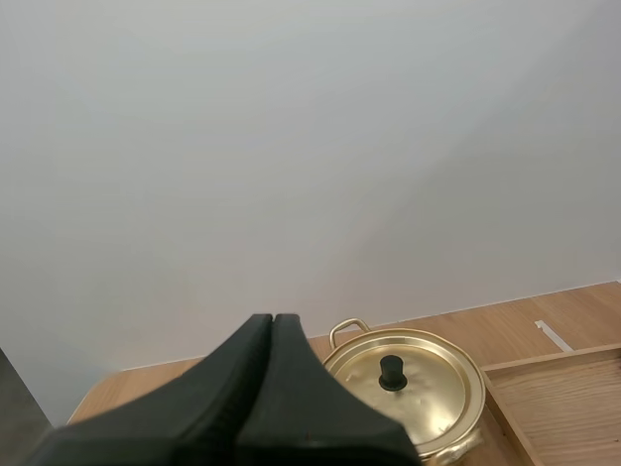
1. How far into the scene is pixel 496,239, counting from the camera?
55.0 centimetres
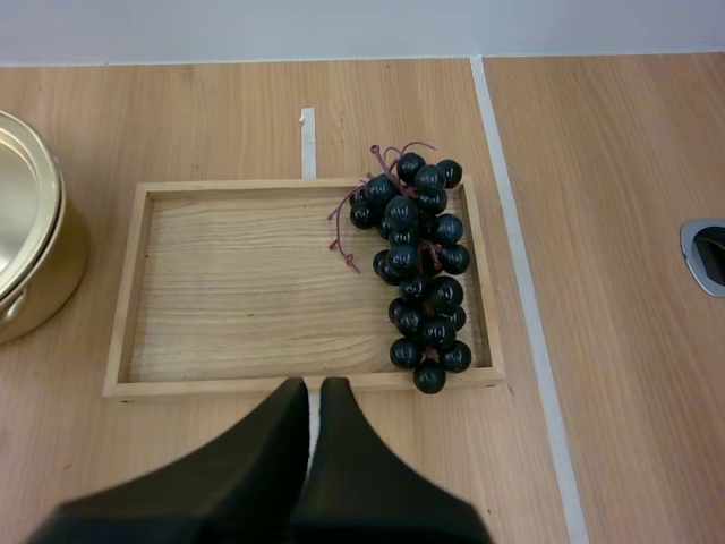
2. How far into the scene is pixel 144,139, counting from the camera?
37.7 centimetres
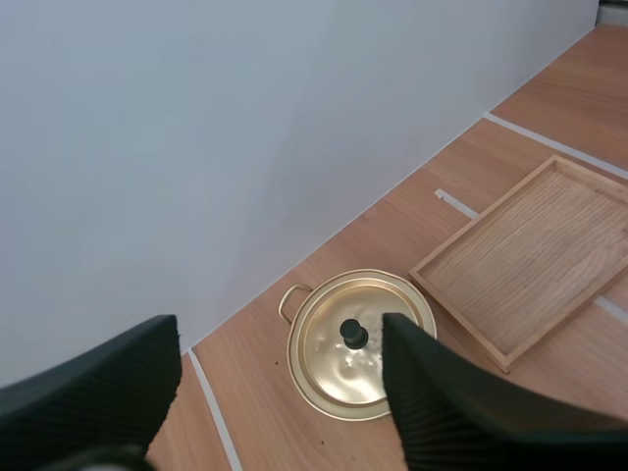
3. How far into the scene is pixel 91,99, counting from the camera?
33.1 centimetres
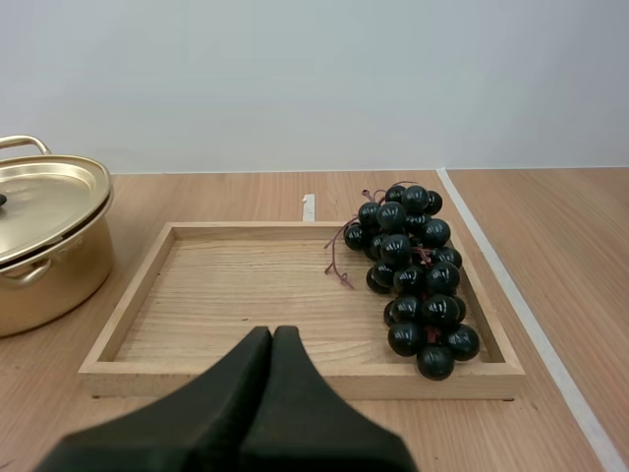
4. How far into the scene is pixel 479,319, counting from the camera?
26.3 centimetres
